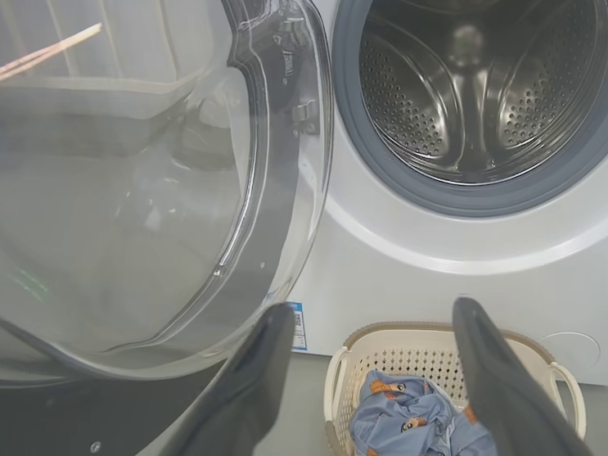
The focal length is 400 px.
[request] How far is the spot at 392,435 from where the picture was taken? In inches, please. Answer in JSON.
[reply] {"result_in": 18}
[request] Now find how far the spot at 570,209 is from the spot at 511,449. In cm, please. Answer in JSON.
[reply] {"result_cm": 47}
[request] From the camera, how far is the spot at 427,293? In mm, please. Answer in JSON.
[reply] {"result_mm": 538}
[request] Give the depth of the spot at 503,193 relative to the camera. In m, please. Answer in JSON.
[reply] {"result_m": 0.46}
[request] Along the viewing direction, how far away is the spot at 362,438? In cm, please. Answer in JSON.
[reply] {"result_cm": 46}
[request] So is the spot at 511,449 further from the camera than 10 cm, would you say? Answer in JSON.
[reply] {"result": false}
